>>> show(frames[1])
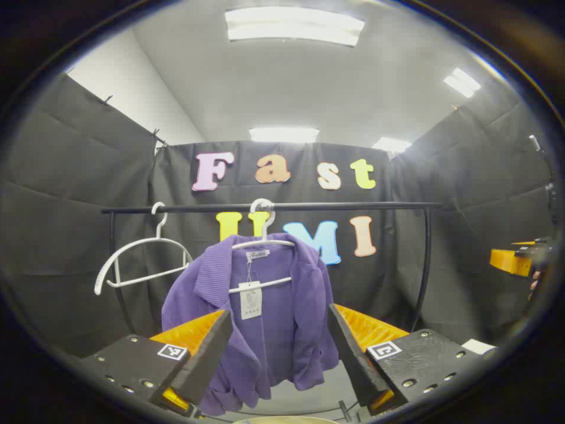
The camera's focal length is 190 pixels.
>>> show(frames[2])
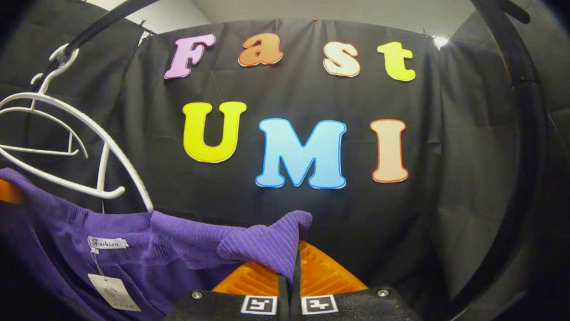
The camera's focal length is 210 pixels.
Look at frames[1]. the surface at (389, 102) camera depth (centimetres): 198.4
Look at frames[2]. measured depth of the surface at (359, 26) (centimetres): 83.9
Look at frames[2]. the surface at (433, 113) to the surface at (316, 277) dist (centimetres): 96.7
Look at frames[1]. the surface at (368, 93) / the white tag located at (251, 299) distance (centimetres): 294.4
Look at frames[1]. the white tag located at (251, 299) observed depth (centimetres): 37.3
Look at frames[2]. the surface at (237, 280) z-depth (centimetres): 9.0
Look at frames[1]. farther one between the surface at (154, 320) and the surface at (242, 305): surface at (154, 320)
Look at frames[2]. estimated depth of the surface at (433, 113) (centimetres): 73.6
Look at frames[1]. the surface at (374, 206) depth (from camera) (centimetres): 43.1
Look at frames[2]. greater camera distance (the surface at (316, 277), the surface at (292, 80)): surface at (292, 80)
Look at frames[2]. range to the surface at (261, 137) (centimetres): 87.2
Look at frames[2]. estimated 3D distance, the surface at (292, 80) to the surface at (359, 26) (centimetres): 54.2
